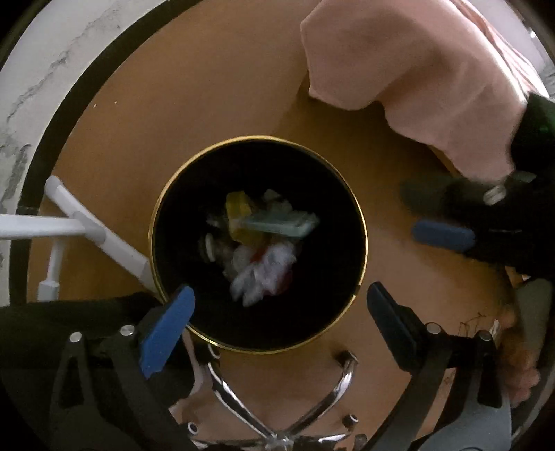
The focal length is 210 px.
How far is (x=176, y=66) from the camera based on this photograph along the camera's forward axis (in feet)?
1.080

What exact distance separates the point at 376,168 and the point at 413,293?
0.820 ft

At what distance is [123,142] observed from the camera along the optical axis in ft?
1.026

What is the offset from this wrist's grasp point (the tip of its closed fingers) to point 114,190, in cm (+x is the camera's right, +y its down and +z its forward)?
(-30.2, -10.5, 17.6)

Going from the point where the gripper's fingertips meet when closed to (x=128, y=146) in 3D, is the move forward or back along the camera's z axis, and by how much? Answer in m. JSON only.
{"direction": "forward", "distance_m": 0.183}

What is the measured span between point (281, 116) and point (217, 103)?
0.401 feet

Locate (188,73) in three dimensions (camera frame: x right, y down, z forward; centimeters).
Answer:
(-18.6, -32.6, 33.1)

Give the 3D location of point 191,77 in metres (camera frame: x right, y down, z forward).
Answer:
(-0.177, -0.310, 0.332)

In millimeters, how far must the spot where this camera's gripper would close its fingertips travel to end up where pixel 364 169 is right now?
291

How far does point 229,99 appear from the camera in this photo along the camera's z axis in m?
0.336

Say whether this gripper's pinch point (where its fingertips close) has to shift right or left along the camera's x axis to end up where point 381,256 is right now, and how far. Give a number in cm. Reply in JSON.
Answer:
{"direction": "right", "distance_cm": 17.9}

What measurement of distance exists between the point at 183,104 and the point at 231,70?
121 millimetres

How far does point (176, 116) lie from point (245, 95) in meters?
0.135

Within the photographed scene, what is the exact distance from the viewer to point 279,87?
344 mm

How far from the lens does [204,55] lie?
336 millimetres

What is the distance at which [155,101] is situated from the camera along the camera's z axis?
1.059 feet

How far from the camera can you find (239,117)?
0.334m

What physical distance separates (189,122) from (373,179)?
1.128ft

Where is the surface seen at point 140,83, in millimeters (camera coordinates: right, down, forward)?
(-305, -322, 318)

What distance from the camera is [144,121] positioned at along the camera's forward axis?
319 mm

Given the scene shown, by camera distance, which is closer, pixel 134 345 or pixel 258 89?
pixel 134 345

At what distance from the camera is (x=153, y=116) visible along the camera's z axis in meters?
0.322

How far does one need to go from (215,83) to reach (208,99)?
41 mm

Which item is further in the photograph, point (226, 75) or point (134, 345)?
point (226, 75)
